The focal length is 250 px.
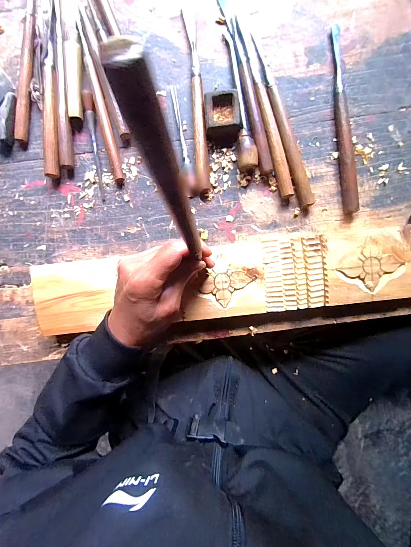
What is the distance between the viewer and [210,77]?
13.74 inches

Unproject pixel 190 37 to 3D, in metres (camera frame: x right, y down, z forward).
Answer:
(-0.021, -0.328, 0.340)

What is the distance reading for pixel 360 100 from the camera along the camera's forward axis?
347 millimetres

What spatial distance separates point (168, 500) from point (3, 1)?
0.640 m

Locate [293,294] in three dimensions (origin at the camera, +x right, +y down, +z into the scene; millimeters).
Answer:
(120, 29, 335)

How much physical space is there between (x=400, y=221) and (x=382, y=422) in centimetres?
87.3

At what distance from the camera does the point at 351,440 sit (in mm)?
874

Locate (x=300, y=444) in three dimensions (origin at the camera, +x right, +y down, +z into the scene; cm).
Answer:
(14.6, 26.4, 37.7)

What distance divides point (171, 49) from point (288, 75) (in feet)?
0.557

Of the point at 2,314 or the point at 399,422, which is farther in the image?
the point at 399,422

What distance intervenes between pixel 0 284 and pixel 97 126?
0.275m

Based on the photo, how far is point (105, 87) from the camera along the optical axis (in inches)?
13.56

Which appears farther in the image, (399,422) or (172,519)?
(399,422)

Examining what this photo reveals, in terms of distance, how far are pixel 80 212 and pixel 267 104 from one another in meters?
0.306

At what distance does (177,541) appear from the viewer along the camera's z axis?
17.8cm

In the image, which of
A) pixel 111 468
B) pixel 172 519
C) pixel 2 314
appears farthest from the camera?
pixel 2 314

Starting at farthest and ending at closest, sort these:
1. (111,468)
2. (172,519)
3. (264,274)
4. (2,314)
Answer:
1. (2,314)
2. (264,274)
3. (111,468)
4. (172,519)

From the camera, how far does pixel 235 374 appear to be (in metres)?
0.391

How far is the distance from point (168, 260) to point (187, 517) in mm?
208

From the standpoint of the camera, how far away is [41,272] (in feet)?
1.125

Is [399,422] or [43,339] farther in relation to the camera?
[399,422]

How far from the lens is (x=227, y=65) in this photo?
13.68 inches

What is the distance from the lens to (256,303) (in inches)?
13.22
